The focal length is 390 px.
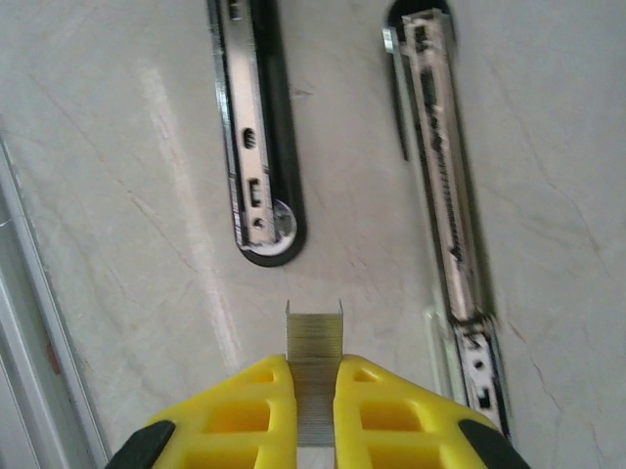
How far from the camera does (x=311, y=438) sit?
3.39 inches

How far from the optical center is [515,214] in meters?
0.182

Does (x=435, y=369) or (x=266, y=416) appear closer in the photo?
(x=266, y=416)

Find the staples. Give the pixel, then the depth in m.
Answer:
(313, 337), 0.086 m

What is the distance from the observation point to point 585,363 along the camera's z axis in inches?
7.34

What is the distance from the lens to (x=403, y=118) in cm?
17.0

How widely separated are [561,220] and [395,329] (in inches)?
3.74

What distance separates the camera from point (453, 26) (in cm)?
15.5

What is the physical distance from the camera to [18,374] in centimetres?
22.7

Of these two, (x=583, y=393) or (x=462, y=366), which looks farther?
(x=583, y=393)

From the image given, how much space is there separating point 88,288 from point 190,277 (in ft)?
0.201

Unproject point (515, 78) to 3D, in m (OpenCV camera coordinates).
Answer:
(0.096, -0.073, 0.175)

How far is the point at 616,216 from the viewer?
0.177m

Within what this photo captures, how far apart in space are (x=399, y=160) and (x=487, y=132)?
42 mm

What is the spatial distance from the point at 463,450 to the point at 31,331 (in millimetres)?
251

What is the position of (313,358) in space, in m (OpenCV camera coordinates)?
(0.001, 0.027, 0.086)

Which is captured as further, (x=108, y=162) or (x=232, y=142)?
(x=108, y=162)

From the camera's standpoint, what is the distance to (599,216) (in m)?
0.178
